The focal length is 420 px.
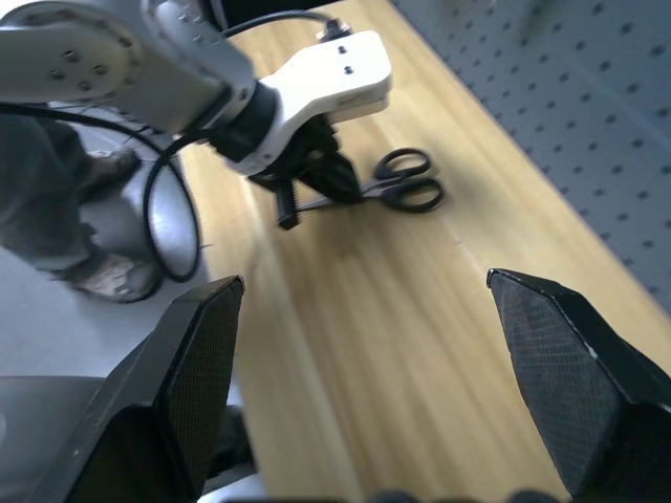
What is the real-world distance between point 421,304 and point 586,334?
9.25 inches

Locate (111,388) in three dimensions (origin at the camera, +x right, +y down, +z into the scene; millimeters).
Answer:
(-34, 21, 64)

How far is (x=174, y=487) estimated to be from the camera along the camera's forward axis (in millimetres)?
70

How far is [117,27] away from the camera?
0.176 m

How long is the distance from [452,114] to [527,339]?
1.157 ft

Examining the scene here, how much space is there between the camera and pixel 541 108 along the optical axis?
0.324 metres

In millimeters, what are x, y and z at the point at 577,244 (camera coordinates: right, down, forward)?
(190, -5, 315)

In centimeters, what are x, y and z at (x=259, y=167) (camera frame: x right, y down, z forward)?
(-4.5, -5.4, 26.4)

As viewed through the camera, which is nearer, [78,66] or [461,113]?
[78,66]

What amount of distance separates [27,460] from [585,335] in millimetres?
362

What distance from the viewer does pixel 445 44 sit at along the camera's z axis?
42.3 centimetres

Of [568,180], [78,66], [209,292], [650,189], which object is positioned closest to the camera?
[209,292]

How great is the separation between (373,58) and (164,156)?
13.9 centimetres

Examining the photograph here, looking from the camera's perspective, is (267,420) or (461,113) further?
(461,113)

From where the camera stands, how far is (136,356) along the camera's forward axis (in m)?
0.069

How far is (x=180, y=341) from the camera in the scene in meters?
0.070

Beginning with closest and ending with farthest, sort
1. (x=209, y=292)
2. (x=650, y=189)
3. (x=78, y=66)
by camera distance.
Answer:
(x=209, y=292)
(x=78, y=66)
(x=650, y=189)

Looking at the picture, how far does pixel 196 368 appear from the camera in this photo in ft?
0.241

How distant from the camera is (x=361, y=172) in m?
0.371

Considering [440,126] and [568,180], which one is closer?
[568,180]

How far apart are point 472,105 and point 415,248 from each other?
0.175m

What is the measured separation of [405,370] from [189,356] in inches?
9.08

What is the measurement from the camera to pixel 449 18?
401 millimetres
